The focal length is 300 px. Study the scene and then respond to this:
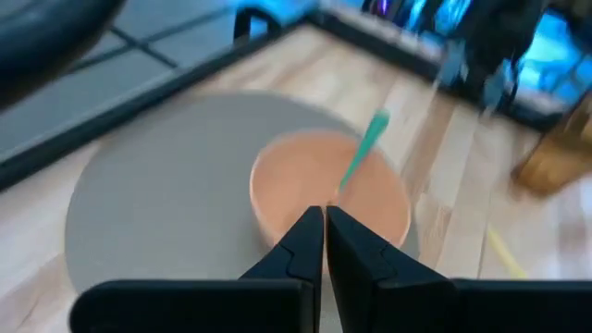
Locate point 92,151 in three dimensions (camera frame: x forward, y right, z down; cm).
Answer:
(33.4, -23.2, -2.1)

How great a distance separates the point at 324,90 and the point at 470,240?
0.311 meters

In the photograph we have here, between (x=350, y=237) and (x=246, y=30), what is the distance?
0.594m

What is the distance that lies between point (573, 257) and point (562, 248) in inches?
0.56

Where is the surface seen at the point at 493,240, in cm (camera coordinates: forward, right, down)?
(36.8, 24.2, 8.7)

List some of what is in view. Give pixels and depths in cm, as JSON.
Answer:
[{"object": "bowl", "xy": [326, 189], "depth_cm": 33.5}]

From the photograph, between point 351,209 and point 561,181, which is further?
point 561,181

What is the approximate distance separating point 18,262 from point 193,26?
227.5cm

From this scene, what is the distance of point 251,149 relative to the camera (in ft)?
1.261

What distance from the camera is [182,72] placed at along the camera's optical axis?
1.413 feet

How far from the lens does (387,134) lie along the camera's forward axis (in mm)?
463

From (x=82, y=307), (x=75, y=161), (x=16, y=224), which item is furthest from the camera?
(x=75, y=161)

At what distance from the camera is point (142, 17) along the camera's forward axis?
2.106m

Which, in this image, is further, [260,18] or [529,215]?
[260,18]

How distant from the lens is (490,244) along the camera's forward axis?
36.2 centimetres

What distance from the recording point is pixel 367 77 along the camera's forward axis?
56.6 cm

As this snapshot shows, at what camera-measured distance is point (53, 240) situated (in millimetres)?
265

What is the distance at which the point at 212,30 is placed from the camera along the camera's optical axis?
2174 mm
